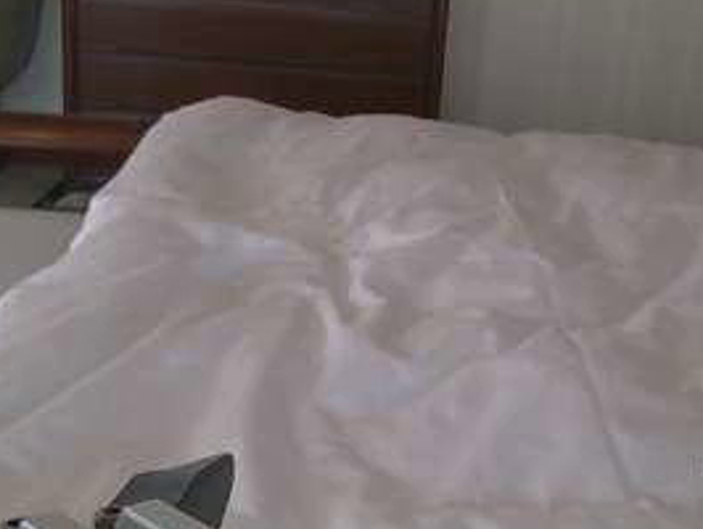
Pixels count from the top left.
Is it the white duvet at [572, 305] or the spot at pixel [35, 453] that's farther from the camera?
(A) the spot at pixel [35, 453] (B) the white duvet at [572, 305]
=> (B)
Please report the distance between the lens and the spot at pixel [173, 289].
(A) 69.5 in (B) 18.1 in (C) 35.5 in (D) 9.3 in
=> (C)
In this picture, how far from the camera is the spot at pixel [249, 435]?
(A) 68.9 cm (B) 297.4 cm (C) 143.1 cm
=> (A)
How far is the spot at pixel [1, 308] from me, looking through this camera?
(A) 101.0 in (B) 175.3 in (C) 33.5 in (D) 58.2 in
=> (C)
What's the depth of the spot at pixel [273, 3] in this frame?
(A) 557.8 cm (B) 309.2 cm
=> (B)
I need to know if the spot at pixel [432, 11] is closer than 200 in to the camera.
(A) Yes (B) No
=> (A)
